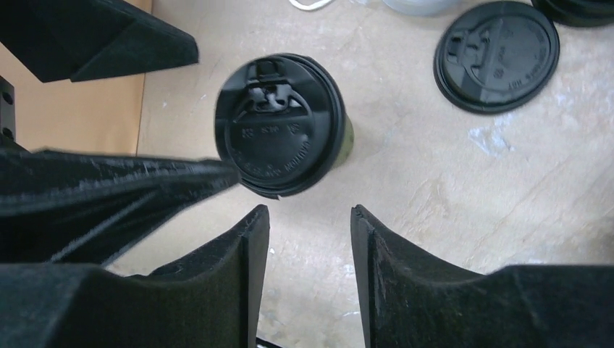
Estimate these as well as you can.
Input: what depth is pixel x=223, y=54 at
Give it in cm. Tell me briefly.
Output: I'd estimate 33.9 cm.
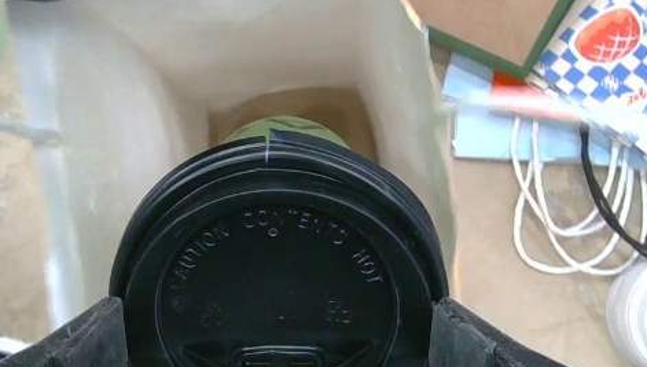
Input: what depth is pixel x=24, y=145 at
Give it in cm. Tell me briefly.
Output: I'd estimate 48.8 cm.
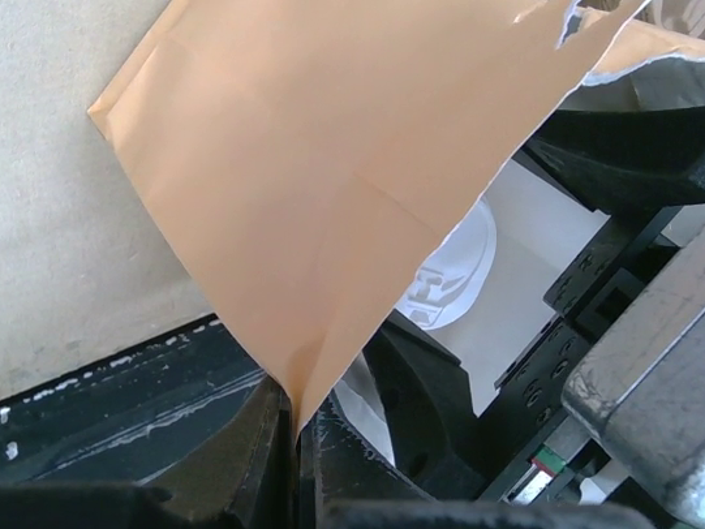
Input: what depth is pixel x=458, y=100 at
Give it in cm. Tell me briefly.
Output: I'd estimate 14.2 cm.
